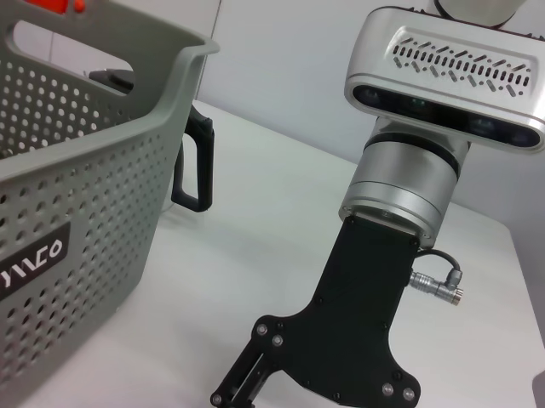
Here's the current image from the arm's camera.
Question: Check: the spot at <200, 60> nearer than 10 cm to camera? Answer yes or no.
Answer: No

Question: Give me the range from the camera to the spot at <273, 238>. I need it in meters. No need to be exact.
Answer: Approximately 0.55 m.

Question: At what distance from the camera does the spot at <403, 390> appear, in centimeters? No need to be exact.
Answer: Depth: 24 cm.

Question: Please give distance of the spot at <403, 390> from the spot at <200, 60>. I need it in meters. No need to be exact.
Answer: Just about 0.22 m.

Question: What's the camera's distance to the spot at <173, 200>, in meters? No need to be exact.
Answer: Approximately 0.51 m.

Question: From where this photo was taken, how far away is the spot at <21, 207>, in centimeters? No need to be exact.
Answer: Estimated at 21 cm.

